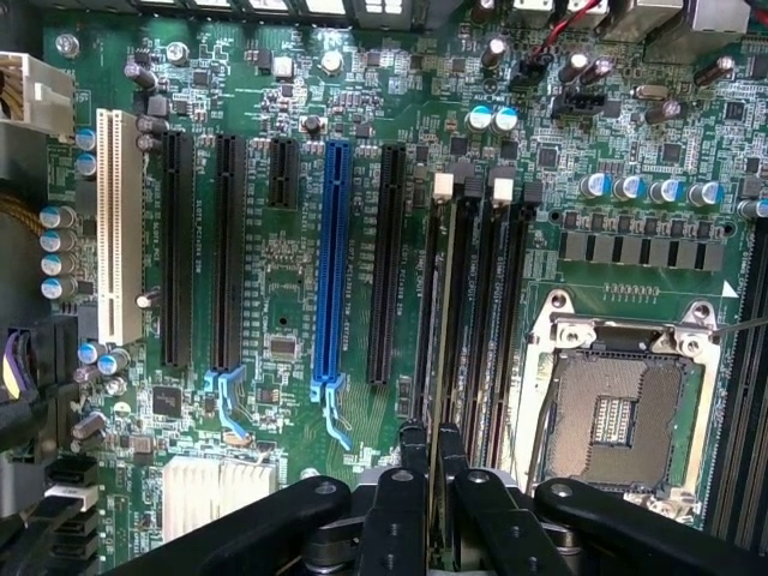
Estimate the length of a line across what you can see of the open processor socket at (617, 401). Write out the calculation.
Physical size ≈ 7.7 cm
Edge pixels: (519, 390), (709, 413)
Apparent size = √((709 - 519)² + (413 - 390)²) = 191 px
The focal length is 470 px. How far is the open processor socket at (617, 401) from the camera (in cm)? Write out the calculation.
Distance from the camera = focal length · physical size / apparent size = 470 · 7.7 / 191 = 18.9 cm
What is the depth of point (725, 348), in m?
0.18
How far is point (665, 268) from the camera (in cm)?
18.0
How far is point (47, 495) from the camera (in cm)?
19.3
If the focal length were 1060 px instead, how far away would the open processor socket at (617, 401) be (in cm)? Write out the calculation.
Distance from the camera = focal length · physical size / apparent size = 1060 · 7.7 / 191 = 42.7 cm
